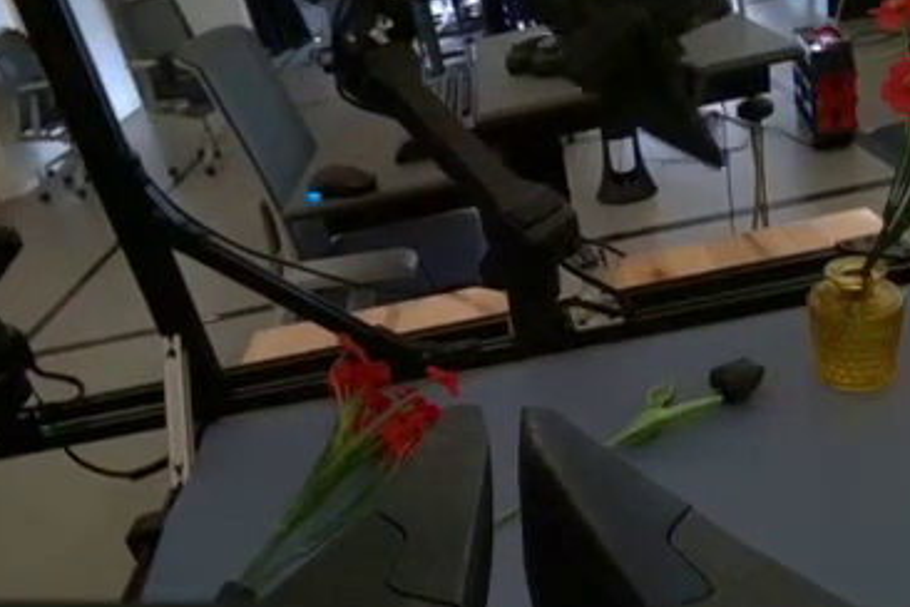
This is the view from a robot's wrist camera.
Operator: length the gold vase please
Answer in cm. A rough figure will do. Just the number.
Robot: 11
